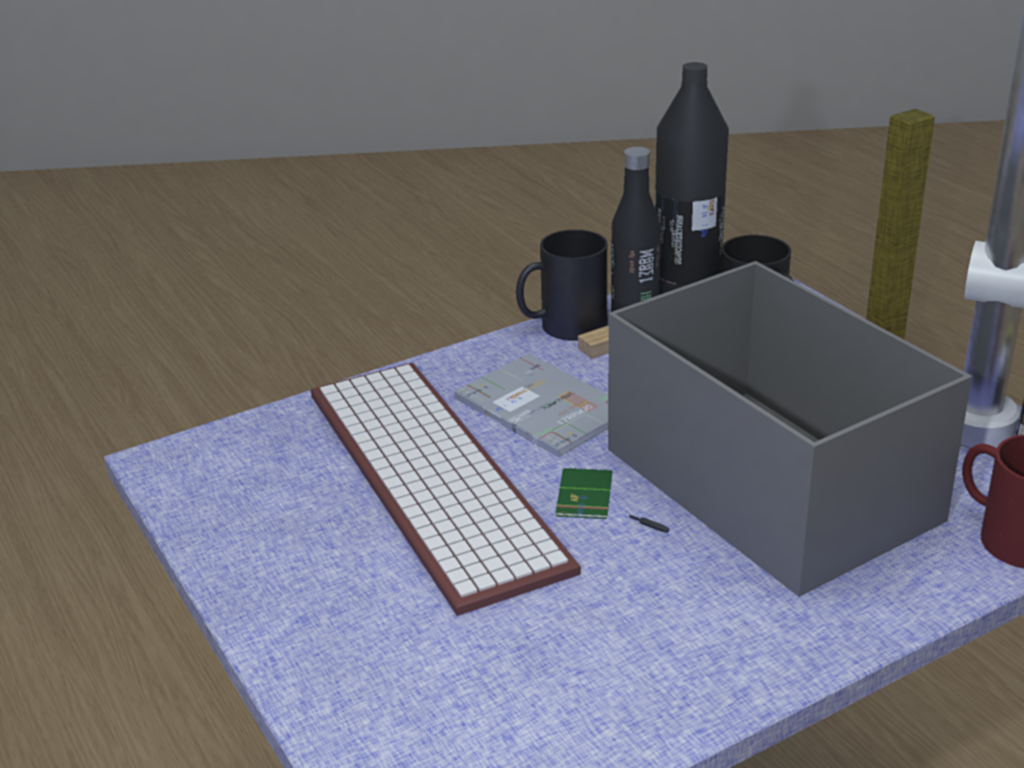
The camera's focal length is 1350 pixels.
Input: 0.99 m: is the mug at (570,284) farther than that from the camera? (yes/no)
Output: yes
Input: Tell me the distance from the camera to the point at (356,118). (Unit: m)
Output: approximately 4.51 m
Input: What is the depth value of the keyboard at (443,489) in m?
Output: approximately 1.39 m
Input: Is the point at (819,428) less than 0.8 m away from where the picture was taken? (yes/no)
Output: no
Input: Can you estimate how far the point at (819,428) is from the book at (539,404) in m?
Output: approximately 0.31 m
